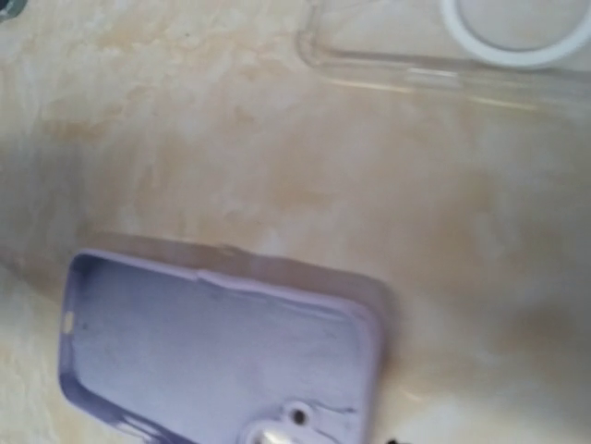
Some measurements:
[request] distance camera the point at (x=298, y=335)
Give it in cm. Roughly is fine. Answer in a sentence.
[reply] The camera sees the point at (x=298, y=335) at a depth of 16cm.
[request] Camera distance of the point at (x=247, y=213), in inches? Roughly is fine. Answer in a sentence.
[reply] The point at (x=247, y=213) sits 7in from the camera.
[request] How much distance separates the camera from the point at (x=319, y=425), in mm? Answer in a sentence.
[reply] The depth of the point at (x=319, y=425) is 156mm.
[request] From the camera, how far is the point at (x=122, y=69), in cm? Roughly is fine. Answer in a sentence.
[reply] From the viewpoint of this photo, the point at (x=122, y=69) is 22cm away.
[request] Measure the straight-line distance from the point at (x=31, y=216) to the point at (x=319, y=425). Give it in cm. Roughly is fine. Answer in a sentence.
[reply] The point at (x=31, y=216) and the point at (x=319, y=425) sit about 20cm from each other.
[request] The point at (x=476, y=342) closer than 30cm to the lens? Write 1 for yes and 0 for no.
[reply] 1
